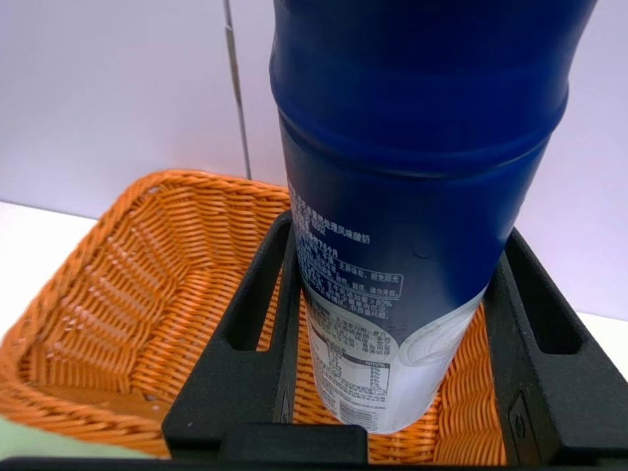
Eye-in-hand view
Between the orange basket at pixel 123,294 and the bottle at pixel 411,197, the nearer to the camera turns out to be the bottle.
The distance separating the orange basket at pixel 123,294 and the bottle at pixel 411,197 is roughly 286 mm.
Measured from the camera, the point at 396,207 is 81 mm away.
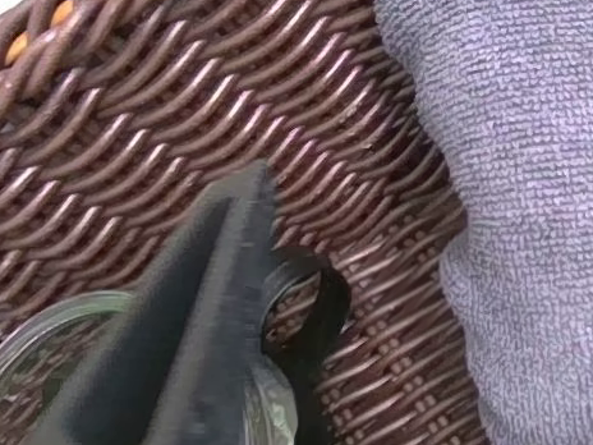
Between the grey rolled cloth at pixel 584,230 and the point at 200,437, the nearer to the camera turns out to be the point at 200,437.
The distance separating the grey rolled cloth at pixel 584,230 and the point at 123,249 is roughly 110 mm.
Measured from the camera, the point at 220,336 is 99 mm away.
